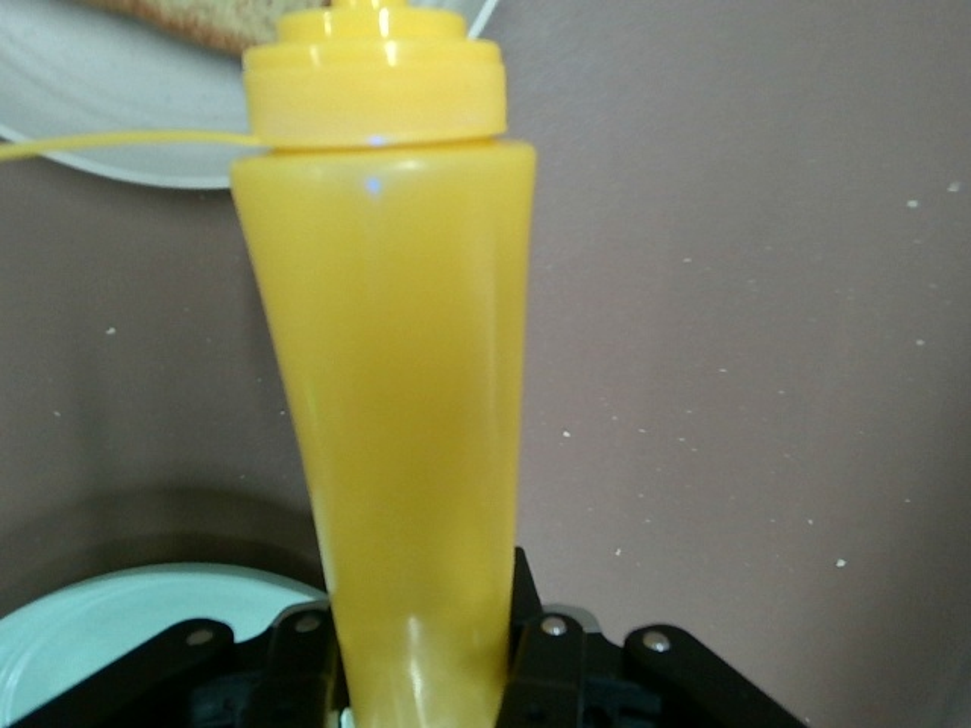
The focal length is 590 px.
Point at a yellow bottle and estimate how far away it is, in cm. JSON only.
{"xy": [386, 203], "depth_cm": 6.7}
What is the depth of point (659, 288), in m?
0.239
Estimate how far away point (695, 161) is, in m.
0.225
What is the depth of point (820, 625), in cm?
32.0
